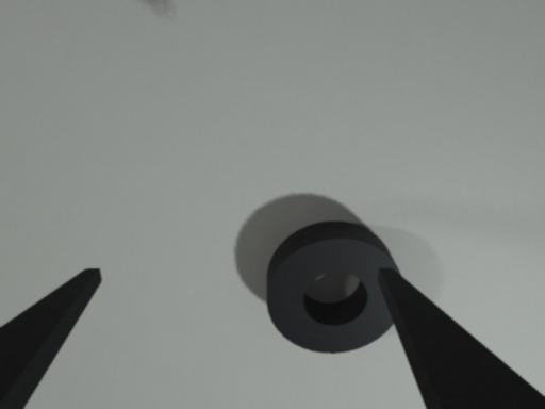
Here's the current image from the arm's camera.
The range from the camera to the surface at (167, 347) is 24.5cm.
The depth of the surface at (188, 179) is 20.5cm.
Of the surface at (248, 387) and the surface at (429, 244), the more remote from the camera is the surface at (248, 387).
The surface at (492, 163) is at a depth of 20.3cm.
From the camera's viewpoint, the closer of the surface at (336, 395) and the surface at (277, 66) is the surface at (277, 66).
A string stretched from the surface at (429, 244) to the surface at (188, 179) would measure 12.7cm.
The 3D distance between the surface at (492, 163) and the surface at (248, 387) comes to 18.5cm.
